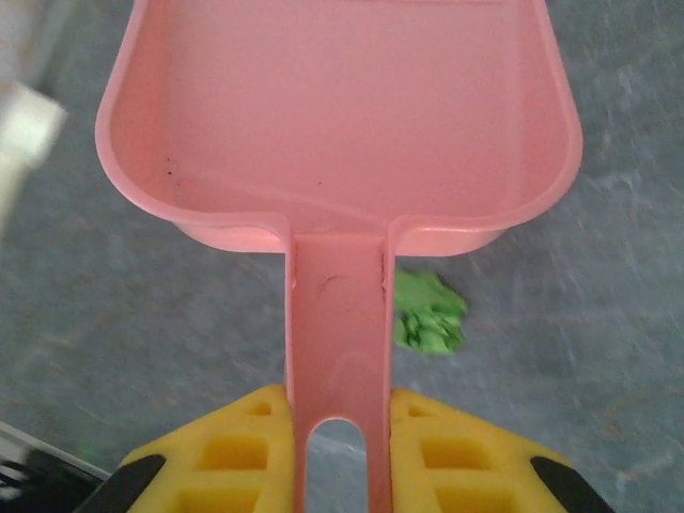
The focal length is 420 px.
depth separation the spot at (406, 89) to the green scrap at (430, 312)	15.5cm
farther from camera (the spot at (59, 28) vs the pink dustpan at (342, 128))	the spot at (59, 28)
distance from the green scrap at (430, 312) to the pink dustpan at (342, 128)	19.0cm
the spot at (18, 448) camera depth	52.3cm
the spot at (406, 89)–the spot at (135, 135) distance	8.9cm
